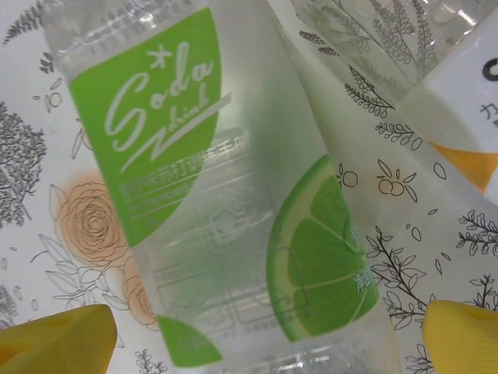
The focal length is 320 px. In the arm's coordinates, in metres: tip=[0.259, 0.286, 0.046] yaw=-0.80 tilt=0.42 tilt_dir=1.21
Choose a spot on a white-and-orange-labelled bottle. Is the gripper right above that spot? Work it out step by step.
White-and-orange-labelled bottle: pixel (481, 99)
Where the gripper would land: (269, 319)
Offset right in the image ~ 0.046 m
Offset up in the image ~ 0.054 m
Image right, in the arm's axes = (cos(yaw), sin(yaw)) = (cos(-0.80), sin(-0.80)) = (0.697, -0.717)
Image up, in the arm's axes = (-sin(yaw), cos(yaw)) = (0.717, 0.697)
Move = offset right * image right + offset up * image up = 0.046 * (0.697, -0.717) + 0.054 * (0.717, 0.697) = (0.071, 0.005) m
Target = tip + move = (0.259, 0.286) + (0.071, 0.005) = (0.330, 0.291) m
Distance to move = sqrt(0.071**2 + 0.005**2) = 0.071 m
Lined up (within 0.02 m)? 0.071 >= 0.02, so no
